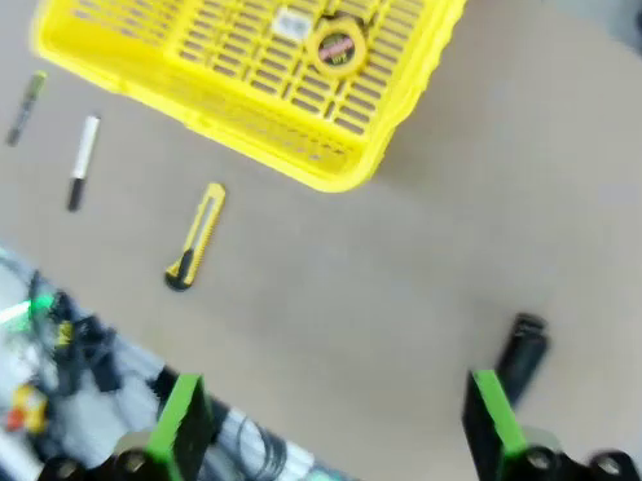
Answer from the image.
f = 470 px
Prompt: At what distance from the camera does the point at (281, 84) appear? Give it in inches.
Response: 19.5 inches

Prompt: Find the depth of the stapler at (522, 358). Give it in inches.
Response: 16.8 inches

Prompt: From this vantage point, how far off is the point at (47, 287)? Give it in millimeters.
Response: 796 millimeters

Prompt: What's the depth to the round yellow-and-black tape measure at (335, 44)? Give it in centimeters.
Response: 45.5 centimeters

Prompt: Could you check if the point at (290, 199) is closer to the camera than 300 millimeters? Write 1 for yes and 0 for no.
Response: 0

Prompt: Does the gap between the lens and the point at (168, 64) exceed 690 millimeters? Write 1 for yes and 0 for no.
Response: 0

